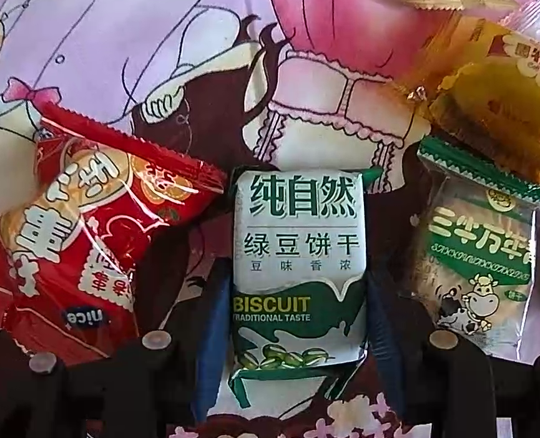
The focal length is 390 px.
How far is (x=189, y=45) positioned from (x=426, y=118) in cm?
10.1

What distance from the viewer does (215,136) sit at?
136 millimetres

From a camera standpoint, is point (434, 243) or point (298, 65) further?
point (298, 65)

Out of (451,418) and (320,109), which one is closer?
(451,418)

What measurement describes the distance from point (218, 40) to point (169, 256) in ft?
0.276

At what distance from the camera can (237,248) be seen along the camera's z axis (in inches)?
4.11

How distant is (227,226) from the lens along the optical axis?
0.434ft

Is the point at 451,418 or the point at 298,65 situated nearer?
the point at 451,418

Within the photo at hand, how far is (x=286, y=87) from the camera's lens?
14.0cm

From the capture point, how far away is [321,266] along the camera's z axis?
4.04 inches

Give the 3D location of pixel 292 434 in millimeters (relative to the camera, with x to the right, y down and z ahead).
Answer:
(7, 78, 122)

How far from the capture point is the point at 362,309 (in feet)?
0.340

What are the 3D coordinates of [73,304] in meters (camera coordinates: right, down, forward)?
(-0.052, 0.024, 0.091)

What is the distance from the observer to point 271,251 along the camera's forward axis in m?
0.103

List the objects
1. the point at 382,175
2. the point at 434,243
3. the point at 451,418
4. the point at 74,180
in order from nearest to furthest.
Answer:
1. the point at 451,418
2. the point at 74,180
3. the point at 434,243
4. the point at 382,175

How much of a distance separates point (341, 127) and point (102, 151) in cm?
8.8

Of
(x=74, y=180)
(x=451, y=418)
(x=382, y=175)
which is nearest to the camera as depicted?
(x=451, y=418)

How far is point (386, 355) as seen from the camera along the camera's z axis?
0.087 meters

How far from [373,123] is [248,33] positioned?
6.2cm

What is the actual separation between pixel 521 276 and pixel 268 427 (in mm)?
104

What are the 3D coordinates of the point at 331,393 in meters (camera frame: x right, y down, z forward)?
(0.021, 0.063, 0.125)

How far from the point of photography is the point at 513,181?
0.121 m

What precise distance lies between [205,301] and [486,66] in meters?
0.119
